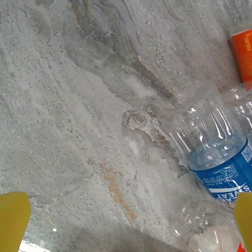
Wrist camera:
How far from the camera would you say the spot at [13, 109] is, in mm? 180
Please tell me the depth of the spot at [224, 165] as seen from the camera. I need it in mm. 196
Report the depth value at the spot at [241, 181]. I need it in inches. 7.8
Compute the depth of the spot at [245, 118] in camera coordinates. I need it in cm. 21.8
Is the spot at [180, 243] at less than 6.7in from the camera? No.
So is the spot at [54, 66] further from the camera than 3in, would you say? Yes.
